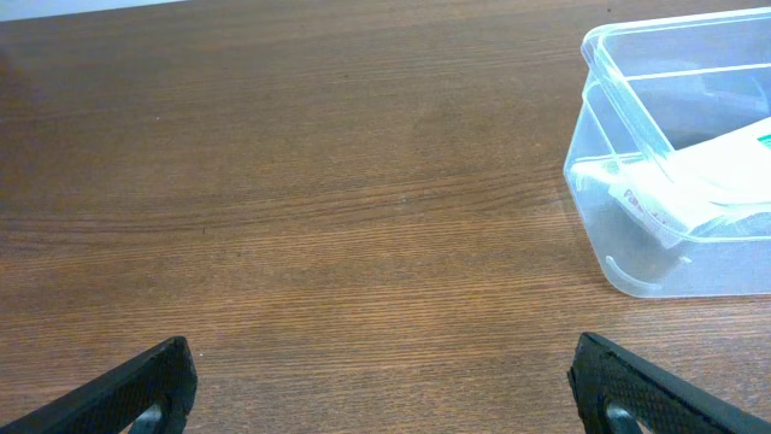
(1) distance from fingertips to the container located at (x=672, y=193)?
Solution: The container located at (x=672, y=193) is 14.5 centimeters away.
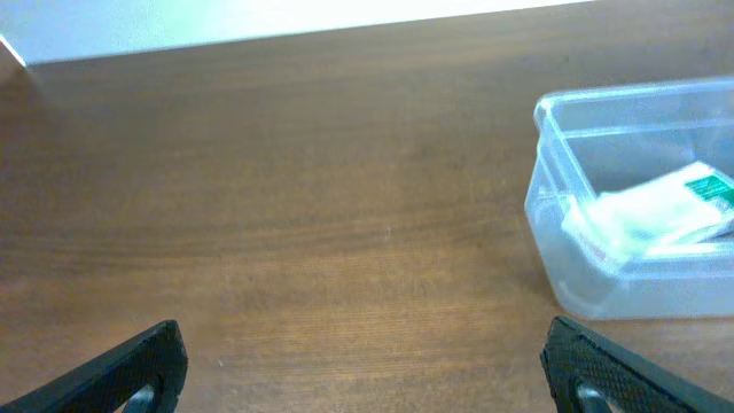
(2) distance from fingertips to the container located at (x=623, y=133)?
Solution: The container located at (x=623, y=133) is 27.1 centimeters away.
